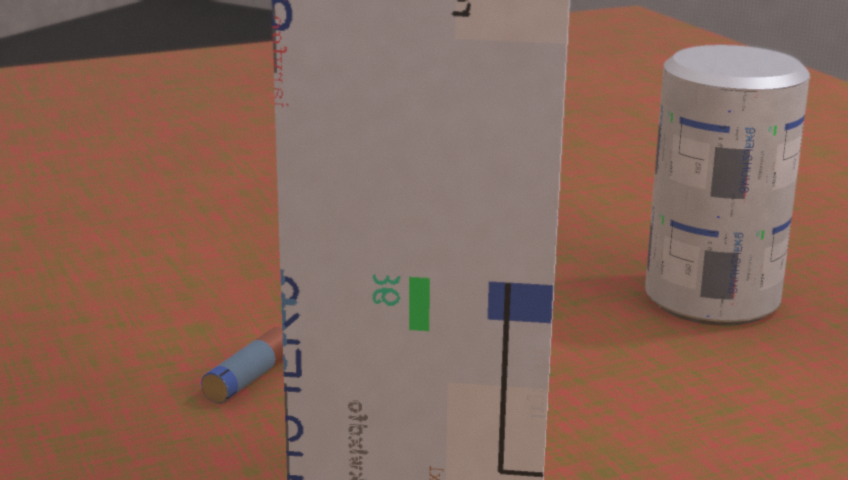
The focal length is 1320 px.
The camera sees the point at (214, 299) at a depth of 652 mm.
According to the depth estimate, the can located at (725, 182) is 600 mm from the camera.
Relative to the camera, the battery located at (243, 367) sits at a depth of 562 mm.
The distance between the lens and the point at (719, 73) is 591 mm.
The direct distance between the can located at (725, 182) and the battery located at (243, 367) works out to 231 mm.
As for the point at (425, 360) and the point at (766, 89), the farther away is the point at (766, 89).
